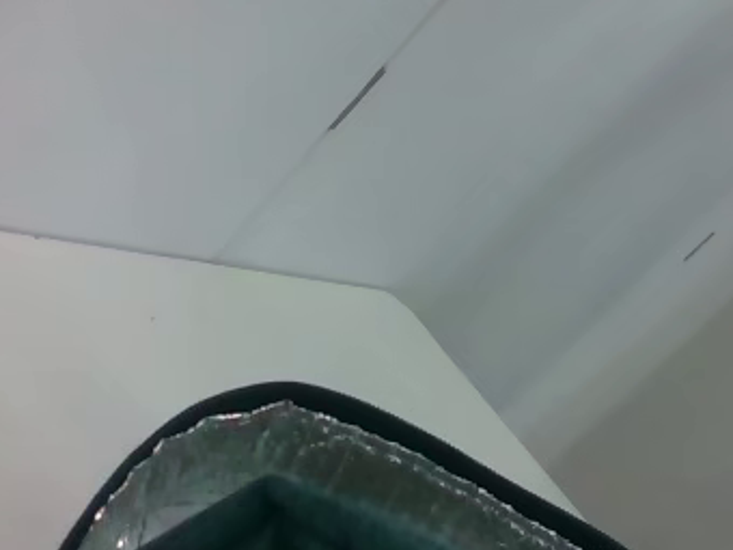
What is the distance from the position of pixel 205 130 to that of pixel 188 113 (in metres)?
0.022

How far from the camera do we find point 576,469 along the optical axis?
70.43 inches

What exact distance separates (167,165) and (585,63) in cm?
31.9

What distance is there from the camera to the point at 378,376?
0.827 m

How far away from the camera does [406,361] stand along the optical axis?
882mm

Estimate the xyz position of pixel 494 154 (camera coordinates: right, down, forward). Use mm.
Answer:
(85, -79, 871)

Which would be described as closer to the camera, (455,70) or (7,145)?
(7,145)

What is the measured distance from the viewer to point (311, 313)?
2.685 feet

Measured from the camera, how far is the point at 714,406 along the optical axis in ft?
5.663

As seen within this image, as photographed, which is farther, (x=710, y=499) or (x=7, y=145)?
(x=710, y=499)

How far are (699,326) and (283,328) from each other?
1068 millimetres

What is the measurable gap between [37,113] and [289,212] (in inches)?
8.86

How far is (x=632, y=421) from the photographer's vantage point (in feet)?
5.788

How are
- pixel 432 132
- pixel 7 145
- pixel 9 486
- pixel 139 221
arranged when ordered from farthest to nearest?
pixel 432 132 > pixel 139 221 > pixel 7 145 > pixel 9 486

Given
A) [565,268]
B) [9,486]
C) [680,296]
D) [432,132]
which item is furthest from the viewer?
[680,296]

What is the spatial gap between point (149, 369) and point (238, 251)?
159mm

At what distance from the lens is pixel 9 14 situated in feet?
1.654

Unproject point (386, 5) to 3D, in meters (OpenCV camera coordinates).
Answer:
(0.010, -0.131, 0.652)

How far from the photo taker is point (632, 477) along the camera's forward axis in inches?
69.40

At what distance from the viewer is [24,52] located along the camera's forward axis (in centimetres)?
52.5

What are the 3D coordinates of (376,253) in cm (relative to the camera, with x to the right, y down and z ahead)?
(0.6, -1.4, 88.3)

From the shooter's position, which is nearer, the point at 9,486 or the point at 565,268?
the point at 9,486

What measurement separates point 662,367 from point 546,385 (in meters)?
0.362
